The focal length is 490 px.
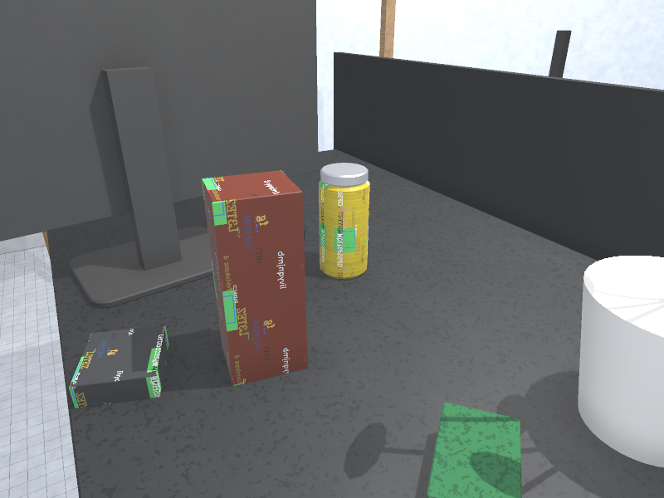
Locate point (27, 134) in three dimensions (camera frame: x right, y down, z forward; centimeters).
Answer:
(-35.9, -13.6, 57.3)

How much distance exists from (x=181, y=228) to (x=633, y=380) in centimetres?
70.8

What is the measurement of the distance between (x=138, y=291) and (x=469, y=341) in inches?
16.80

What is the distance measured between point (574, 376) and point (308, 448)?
0.289m

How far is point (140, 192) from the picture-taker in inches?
25.68

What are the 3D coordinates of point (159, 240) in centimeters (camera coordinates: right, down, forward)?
(-24.6, -1.2, 69.2)

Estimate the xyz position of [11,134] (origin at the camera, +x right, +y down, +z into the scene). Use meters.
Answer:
(-0.372, -0.133, 0.563)

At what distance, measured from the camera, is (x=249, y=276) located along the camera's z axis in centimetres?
44.8

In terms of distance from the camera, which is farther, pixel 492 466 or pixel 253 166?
pixel 253 166

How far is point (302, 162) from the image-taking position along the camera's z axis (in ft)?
2.729

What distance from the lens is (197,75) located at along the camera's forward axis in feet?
2.202

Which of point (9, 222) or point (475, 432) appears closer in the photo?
point (475, 432)

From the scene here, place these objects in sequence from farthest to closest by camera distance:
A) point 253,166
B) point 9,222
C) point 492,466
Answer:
point 253,166 → point 9,222 → point 492,466

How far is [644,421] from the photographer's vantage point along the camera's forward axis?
387 mm

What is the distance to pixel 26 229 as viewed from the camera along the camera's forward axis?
606 mm

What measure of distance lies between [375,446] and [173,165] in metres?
0.477

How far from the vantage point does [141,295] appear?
0.645 m

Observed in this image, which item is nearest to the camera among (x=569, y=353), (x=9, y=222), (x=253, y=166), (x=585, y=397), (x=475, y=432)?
(x=475, y=432)

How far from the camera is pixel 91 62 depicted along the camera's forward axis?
1.928ft

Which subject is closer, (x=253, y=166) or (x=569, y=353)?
(x=569, y=353)

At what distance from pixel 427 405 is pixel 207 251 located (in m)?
0.427

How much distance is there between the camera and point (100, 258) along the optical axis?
2.398ft

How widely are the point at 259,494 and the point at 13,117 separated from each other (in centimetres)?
49.6
